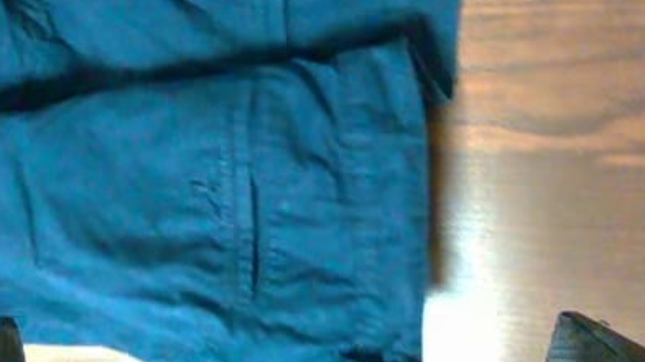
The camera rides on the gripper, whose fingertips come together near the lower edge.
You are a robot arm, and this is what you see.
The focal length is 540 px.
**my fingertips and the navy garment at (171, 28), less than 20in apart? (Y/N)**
Y.

